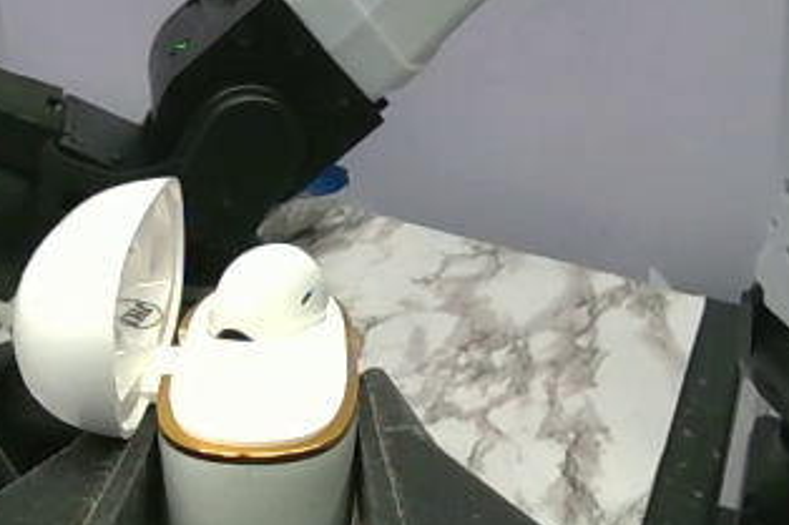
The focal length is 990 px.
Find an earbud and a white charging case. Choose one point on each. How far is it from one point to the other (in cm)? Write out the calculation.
Earbud: at (267, 295), depth ≈ 13.0 cm
White charging case: at (257, 413), depth ≈ 10.9 cm
Gap in the image plane ≈ 1.2 cm
Depth gap = 13.0 - 10.9 = 2.1 cm
Straight-line distance = √(gap in the image plane² + depth gap²) = √(1.2² + 2.1²) = 2.4 cm
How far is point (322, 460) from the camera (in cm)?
10.5
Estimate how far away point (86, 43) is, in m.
0.96
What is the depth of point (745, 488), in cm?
52.0
